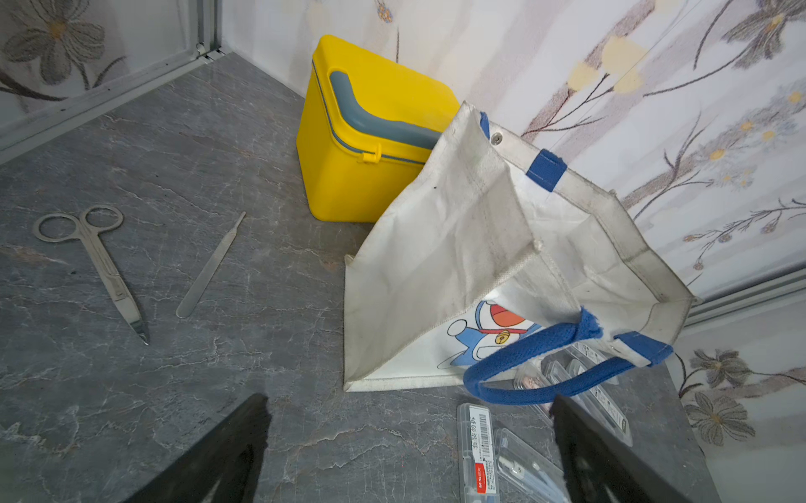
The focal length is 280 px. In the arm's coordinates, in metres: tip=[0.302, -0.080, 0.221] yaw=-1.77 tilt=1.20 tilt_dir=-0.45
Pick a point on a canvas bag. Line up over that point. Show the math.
Canvas bag: pixel (505, 264)
Spot straight below the gripper: (279, 451)
Gap right in the image: about 0.057 m
Gap up in the image: about 0.071 m
Image right, in the arm's axes = (cos(yaw), sin(yaw)) = (cos(-1.77), sin(-1.77)) = (-0.198, -0.980)
Image up, in the arm's axes = (-sin(yaw), cos(yaw)) = (0.980, -0.198)
Move = gap right * image right + gap up * image up = 0.057 * (-0.198, -0.980) + 0.071 * (0.980, -0.198) = (0.058, -0.070) m
Goal = tip + move = (0.302, -0.080) + (0.058, -0.070) = (0.360, -0.150) m
Length of the move = sqrt(0.058^2 + (-0.070)^2) = 0.091 m
Lined up before the move (within 0.02 m)? 0.091 >= 0.02, so no
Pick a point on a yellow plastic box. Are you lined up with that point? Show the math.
Yellow plastic box: pixel (379, 112)
Spot straight below the gripper: (279, 451)
Gap right in the image: about -0.004 m
Gap up in the image: about 0.259 m
Image right, in the arm's axes = (cos(yaw), sin(yaw)) = (cos(-1.77), sin(-1.77)) = (-0.198, -0.980)
Image up, in the arm's axes = (-sin(yaw), cos(yaw)) = (0.980, -0.198)
Move = gap right * image right + gap up * image up = -0.004 * (-0.198, -0.980) + 0.259 * (0.980, -0.198) = (0.255, -0.047) m
Goal = tip + move = (0.302, -0.080) + (0.255, -0.047) = (0.557, -0.127) m
Length of the move = sqrt(0.255^2 + (-0.047)^2) = 0.259 m
Lined up (within 0.02 m)? 0.259 >= 0.02, so no
